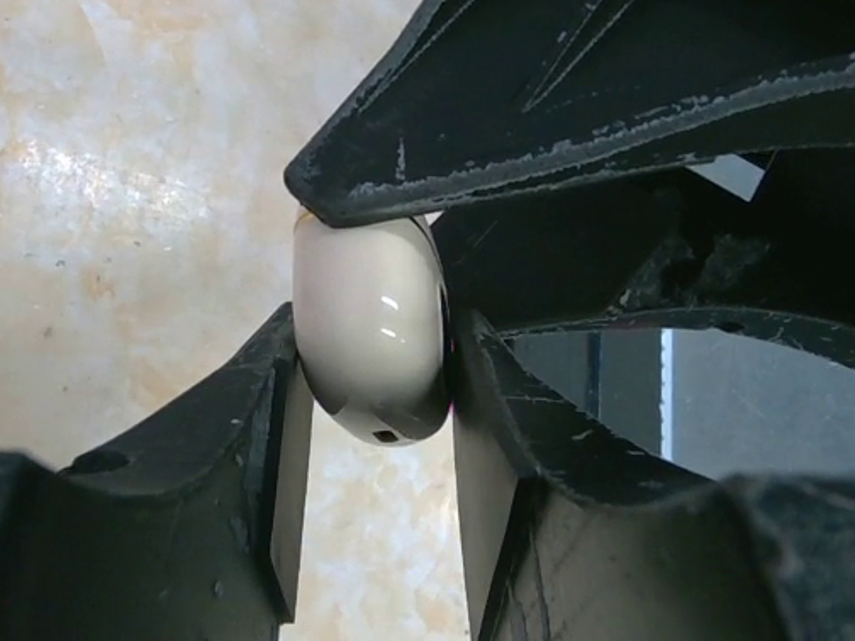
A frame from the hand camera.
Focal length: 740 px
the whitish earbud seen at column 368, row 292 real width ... 1in
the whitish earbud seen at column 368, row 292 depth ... 4in
